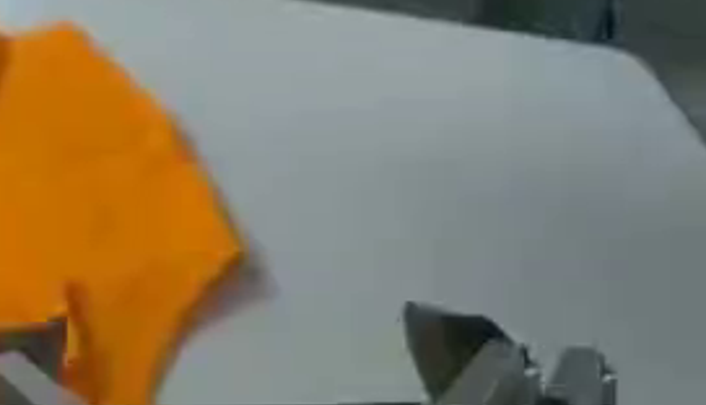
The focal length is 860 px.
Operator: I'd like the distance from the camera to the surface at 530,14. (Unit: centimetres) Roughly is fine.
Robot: Roughly 140 centimetres.
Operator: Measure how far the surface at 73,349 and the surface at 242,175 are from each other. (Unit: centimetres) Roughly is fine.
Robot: Roughly 16 centimetres.
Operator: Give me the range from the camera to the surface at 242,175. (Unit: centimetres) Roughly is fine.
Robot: Roughly 46 centimetres.
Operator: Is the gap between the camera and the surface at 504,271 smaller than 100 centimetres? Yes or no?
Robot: Yes.
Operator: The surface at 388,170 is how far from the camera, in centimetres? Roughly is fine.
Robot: Roughly 50 centimetres.
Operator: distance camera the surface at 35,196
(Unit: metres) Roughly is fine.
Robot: Roughly 0.40 metres.
